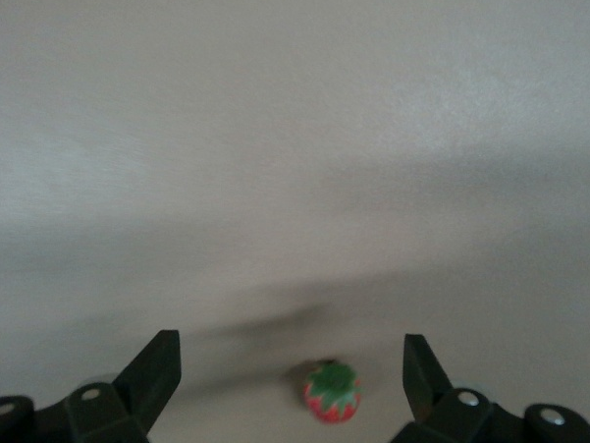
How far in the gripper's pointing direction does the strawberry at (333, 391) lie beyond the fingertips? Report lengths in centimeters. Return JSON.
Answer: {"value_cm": 3.7}
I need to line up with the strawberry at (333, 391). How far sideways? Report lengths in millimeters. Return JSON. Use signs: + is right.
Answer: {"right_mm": 19}
